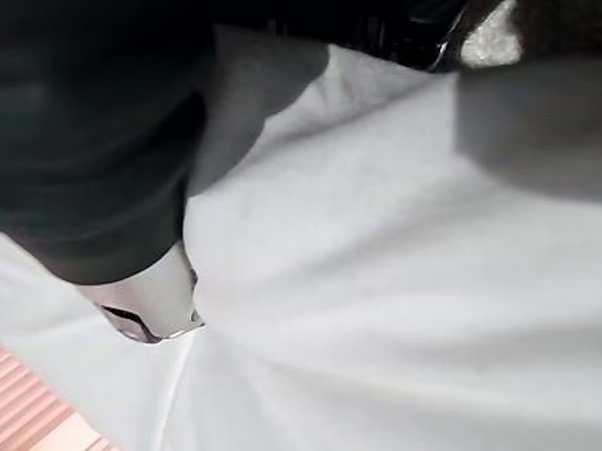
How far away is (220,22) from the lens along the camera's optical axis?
2.88 inches

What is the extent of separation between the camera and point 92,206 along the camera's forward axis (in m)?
0.064

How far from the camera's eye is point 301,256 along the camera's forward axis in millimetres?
72

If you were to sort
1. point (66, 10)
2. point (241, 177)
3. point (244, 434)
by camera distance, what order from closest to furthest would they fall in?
1. point (66, 10)
2. point (241, 177)
3. point (244, 434)

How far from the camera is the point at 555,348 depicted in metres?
0.061

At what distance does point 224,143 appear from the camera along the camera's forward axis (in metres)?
0.070

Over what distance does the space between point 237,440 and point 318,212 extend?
71 mm

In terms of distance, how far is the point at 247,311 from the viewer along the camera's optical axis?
0.079 m

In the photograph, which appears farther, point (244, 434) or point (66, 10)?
point (244, 434)

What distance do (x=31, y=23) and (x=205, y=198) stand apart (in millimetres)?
35

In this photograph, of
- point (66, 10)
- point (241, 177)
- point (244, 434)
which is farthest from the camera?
point (244, 434)

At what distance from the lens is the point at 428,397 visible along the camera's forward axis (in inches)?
2.81

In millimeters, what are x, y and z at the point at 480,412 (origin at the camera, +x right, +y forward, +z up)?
(28, 67, -29)

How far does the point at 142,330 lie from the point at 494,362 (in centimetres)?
7.7

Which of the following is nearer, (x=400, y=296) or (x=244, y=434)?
(x=400, y=296)

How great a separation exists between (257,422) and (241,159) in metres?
0.065

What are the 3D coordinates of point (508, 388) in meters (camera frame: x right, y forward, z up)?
(0.030, 0.064, -0.024)

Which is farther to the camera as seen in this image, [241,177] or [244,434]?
[244,434]

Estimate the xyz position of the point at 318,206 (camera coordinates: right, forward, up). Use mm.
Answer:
(3, 66, 3)

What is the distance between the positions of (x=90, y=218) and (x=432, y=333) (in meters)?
0.056

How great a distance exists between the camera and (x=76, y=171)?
0.195 feet

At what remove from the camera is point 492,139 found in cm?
5.5
